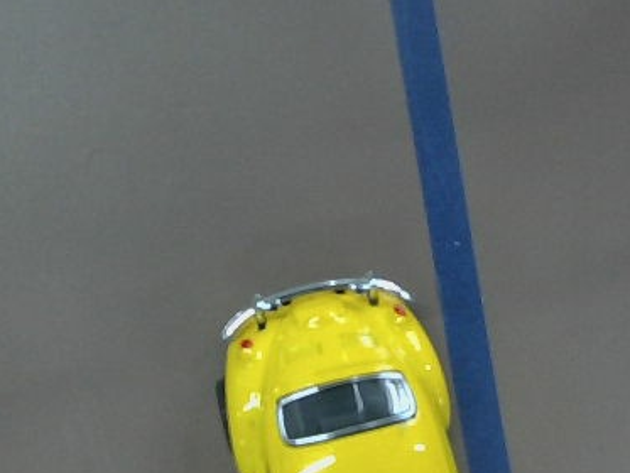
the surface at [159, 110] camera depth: 179 mm.
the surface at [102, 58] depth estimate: 178 mm.
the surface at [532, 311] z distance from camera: 185 mm.
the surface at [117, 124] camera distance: 178 mm.
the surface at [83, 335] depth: 176 mm.
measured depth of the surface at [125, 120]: 178 mm.
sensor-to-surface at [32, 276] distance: 176 mm.
